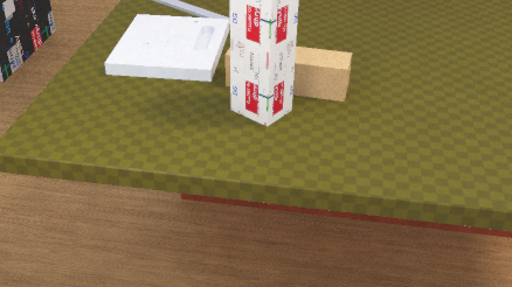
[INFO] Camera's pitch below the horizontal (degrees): 35°
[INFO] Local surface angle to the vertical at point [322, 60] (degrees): 89°
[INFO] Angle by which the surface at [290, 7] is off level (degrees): 90°
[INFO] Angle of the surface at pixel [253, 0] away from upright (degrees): 0°
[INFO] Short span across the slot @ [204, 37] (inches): 0.9 inches
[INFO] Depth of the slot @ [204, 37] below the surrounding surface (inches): 0.5 inches
